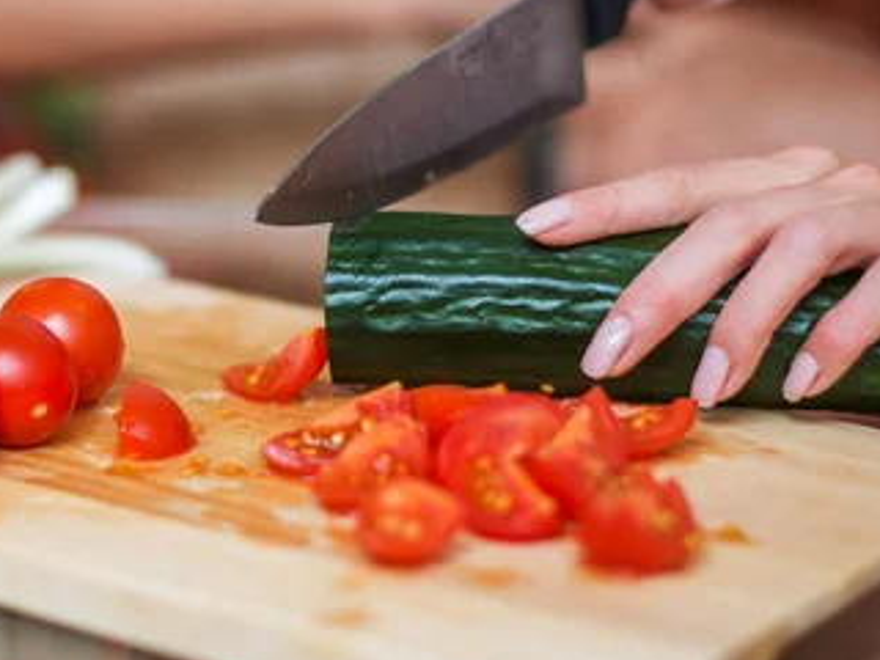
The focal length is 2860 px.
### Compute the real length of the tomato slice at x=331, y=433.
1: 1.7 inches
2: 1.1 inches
1

